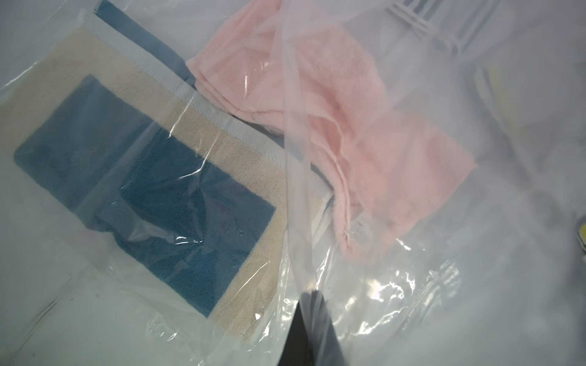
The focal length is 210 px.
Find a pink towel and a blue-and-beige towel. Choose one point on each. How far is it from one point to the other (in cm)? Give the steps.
Pink towel: pixel (399, 158), depth ≈ 22.4 cm
Blue-and-beige towel: pixel (163, 173), depth ≈ 21.6 cm
Gap across the image ≈ 25.2 cm
Depth gap = 22.4 − 21.6 = 0.8 cm
Total distance = √(gap across the image² + depth gap²) = √(25.2² + 0.8²) = 25.2 cm
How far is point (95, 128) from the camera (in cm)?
21.7
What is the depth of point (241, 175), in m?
0.22
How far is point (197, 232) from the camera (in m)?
0.21
